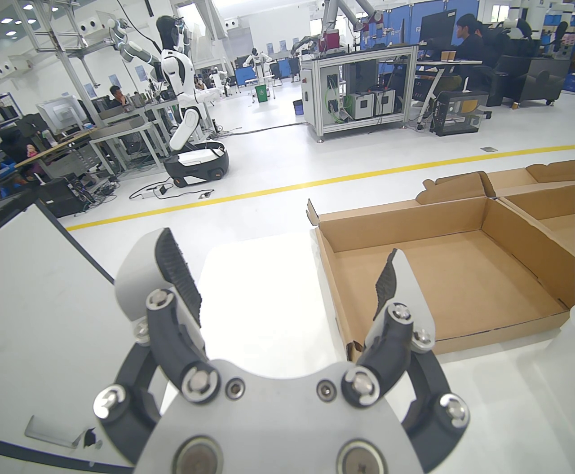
Tell me the distance from the viewpoint to the surface at (500, 394). Measure in cm. Answer: 20.7 cm
How far off is the surface at (129, 52) from the surface at (347, 324) in cm? Answer: 362.3 cm
Range to the surface at (347, 324) in cm? Answer: 23.5 cm
How much distance separates the camera from the surface at (203, 285) in cm? Answer: 40.7 cm
Please report the distance between the lens and the surface at (430, 89). Measure in cm. Answer: 243.8 cm
Find the distance between the surface at (430, 89) and the surface at (203, 285). Measure in cm. Answer: 339.9 cm
